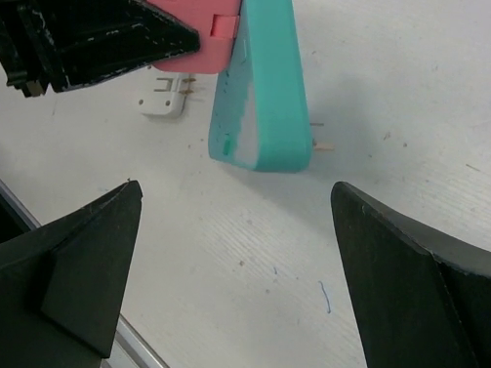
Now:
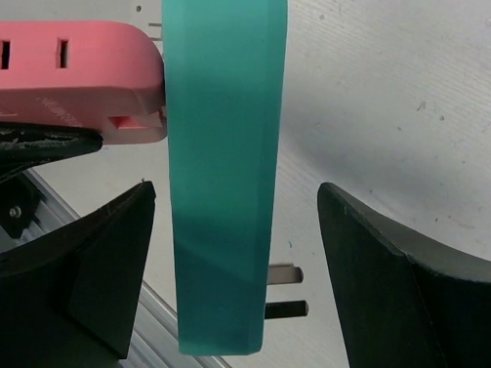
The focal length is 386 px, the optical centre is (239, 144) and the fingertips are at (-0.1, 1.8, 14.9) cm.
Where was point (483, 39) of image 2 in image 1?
[432, 80]
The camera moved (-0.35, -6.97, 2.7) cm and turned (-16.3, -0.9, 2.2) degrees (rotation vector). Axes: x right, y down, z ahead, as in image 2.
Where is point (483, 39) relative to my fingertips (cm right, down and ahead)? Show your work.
Match in image 1: (432, 80)
Lens distortion: small
With the camera's turn undone = (432, 80) rotated by (16.3, 0.9, -2.2) degrees = (454, -52)
Shift in y = -52 - 39 = -91 px
Pixels from centre = -52 - 144 = -196 px
Depth = (focal length * move down - pixels from centre * move ahead) / shift = (386 * (-6.97) - (-196) * 2.7) / (-91) = (-2690.42 - (-529.2)) / (-91) = -2161.22 / (-91) = 23.7 cm
Right of the camera: about 15.3 cm
Down from the camera: about -6.6 cm
Offset = (right, down, depth) - fingertips = (15.3, -6.6, 23.7) - (-0.1, 1.8, 14.9) = (15.4, -8.4, 8.8) cm
Between the fingers? no
